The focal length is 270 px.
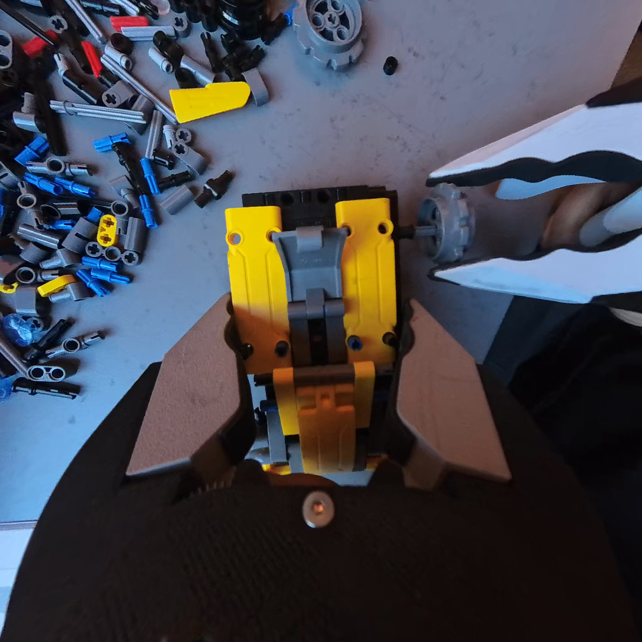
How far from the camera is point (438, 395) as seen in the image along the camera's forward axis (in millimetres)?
77

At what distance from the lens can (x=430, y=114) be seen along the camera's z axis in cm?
16.6

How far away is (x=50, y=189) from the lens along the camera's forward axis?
0.407ft

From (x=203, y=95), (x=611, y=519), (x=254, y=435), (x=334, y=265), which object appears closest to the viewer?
(x=254, y=435)

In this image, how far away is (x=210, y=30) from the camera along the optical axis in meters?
0.138

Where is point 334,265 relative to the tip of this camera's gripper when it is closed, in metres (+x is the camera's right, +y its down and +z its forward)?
(0.006, -0.008, -0.039)

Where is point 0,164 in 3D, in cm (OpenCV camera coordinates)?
(-14.2, -7.0, 11.9)

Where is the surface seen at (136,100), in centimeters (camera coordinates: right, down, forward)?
(-8.8, -10.6, 12.9)

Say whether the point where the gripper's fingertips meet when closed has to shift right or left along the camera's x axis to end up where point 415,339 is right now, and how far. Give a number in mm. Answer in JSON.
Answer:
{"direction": "right", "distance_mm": 35}

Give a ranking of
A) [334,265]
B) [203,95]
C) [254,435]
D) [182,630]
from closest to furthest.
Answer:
[182,630]
[254,435]
[334,265]
[203,95]

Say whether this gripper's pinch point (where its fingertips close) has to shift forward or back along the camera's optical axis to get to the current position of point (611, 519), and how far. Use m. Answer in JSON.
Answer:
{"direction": "forward", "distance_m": 0.044}

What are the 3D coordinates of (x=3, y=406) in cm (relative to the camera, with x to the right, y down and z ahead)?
(-15.5, 4.2, 13.2)

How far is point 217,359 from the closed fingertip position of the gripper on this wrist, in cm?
7.7

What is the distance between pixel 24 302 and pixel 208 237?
8.7cm

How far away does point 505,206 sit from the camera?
181 mm

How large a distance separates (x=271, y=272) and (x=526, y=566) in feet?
0.355

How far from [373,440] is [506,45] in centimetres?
25.4

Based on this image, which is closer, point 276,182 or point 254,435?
point 254,435

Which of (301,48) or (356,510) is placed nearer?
(356,510)

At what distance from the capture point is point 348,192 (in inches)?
4.65

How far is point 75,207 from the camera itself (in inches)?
4.87

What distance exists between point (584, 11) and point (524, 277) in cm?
21.8

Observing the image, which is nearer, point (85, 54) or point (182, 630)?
point (182, 630)

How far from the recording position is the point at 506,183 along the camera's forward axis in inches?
5.81

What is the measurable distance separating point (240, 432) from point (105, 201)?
0.135 m

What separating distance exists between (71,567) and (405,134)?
8.51 inches

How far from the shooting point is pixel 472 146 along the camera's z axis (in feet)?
0.567
